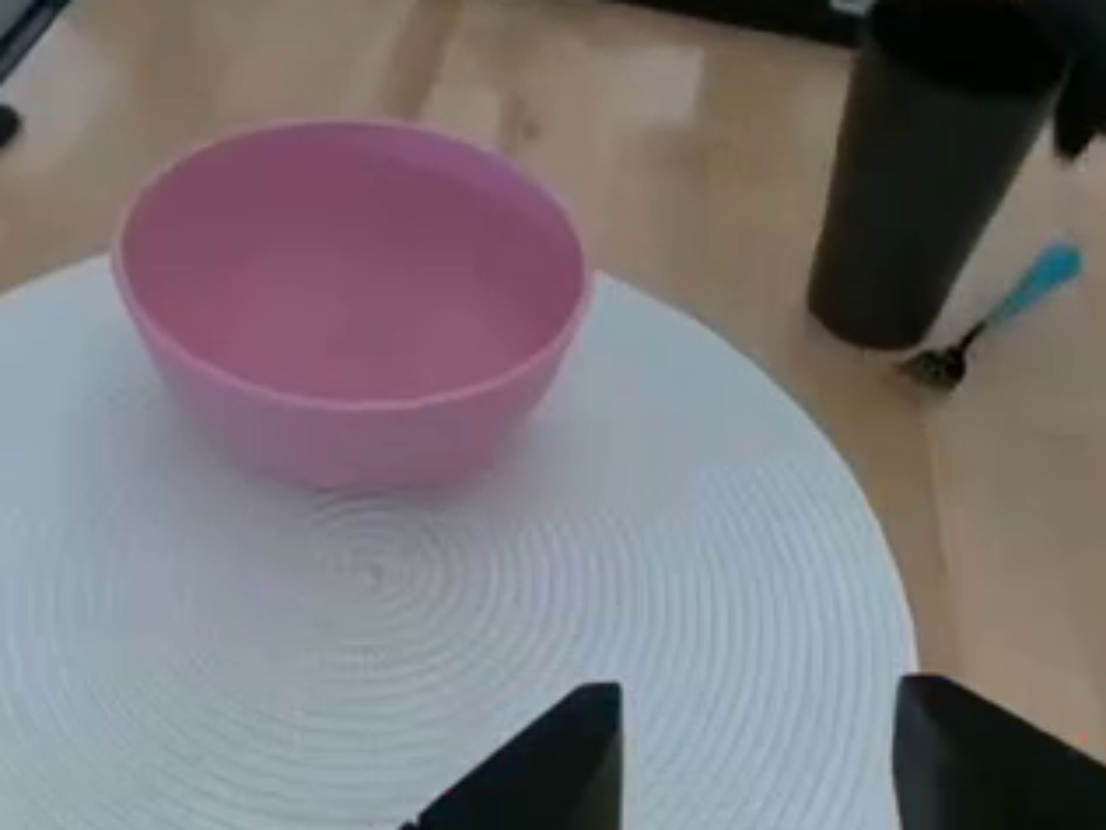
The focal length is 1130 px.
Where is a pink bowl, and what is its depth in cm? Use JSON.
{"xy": [348, 260], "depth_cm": 42.2}
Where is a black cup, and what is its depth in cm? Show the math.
Pixel: (887, 278)
Endpoints: (837, 147), (1007, 190)
Span in the image = √((1007 − 837)² + (190 − 147)²) = 175 px
True span ≈ 6.7 cm
Distance = focal length × true span / span in the image = 1130 × 6.7 / 175 = 43.3 cm
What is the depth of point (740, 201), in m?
0.54
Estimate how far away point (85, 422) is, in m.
0.39
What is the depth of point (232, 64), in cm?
54.5
